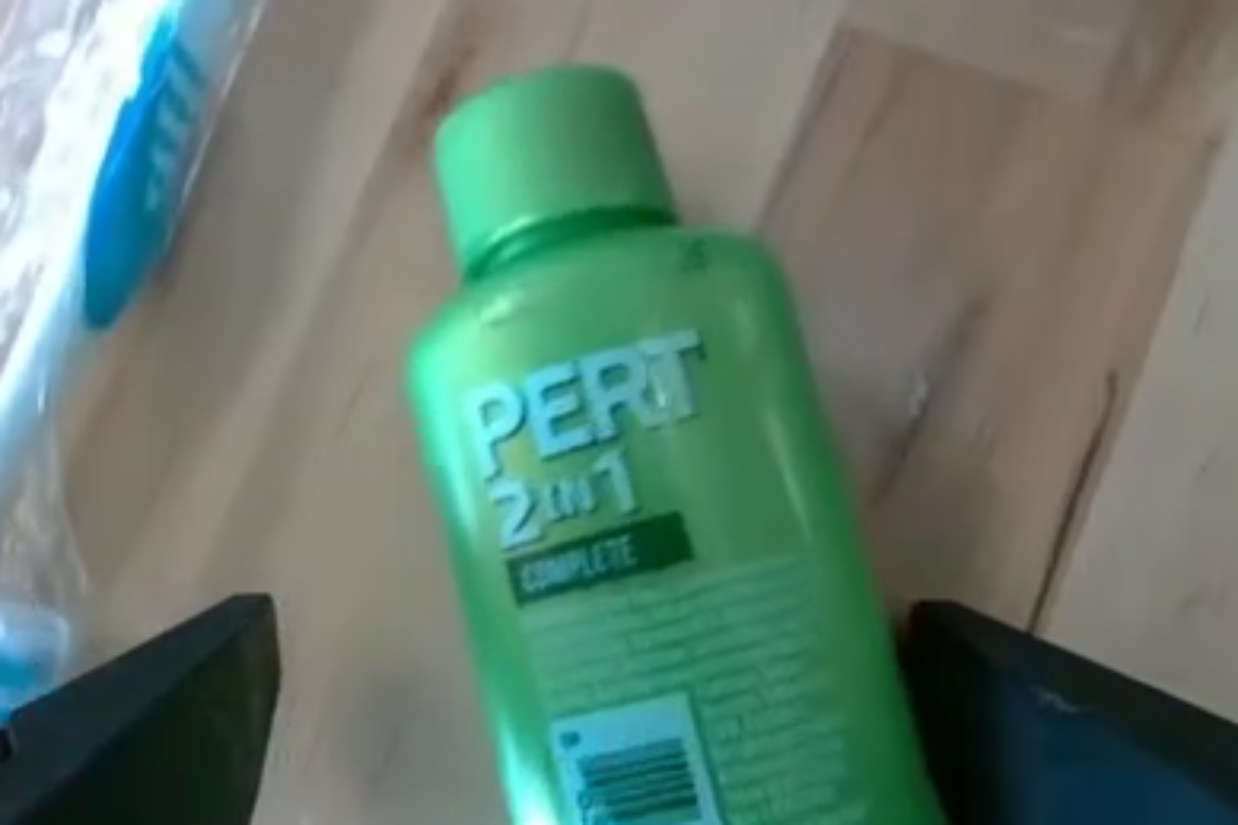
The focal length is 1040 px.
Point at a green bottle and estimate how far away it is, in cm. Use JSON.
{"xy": [669, 638], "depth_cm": 8.6}
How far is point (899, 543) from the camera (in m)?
0.10
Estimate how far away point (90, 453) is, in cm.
11.2
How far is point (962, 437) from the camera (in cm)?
10.1
